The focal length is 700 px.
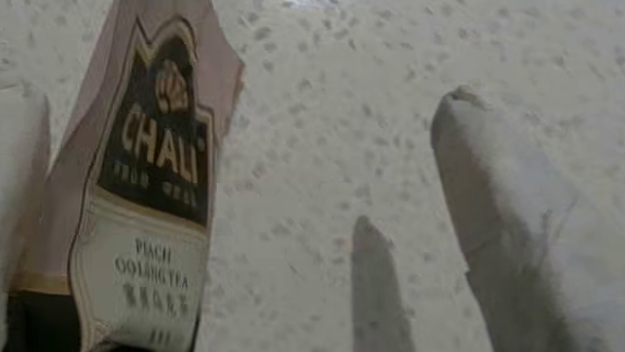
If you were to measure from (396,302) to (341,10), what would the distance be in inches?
3.14

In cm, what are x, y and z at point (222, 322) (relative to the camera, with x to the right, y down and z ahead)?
(-2.5, 4.0, 19.0)

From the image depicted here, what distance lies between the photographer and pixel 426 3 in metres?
0.196

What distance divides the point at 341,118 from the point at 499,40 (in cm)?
4.6

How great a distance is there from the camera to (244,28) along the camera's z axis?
19.2 centimetres

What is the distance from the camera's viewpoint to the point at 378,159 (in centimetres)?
19.5

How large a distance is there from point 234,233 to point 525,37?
0.093 metres

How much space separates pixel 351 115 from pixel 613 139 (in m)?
0.068

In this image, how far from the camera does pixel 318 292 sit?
19.3 cm

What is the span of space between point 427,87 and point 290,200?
0.155 ft

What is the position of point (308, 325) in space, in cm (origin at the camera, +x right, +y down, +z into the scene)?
(-0.2, 4.0, 19.3)

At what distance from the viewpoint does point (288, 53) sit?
0.193 m

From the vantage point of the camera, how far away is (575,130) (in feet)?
0.651

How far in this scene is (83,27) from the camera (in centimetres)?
18.9

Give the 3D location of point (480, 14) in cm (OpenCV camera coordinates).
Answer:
(4.4, -4.3, 19.7)

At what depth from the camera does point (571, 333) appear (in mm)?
85

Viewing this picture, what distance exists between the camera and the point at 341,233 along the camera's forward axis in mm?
194

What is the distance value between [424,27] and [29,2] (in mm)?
109
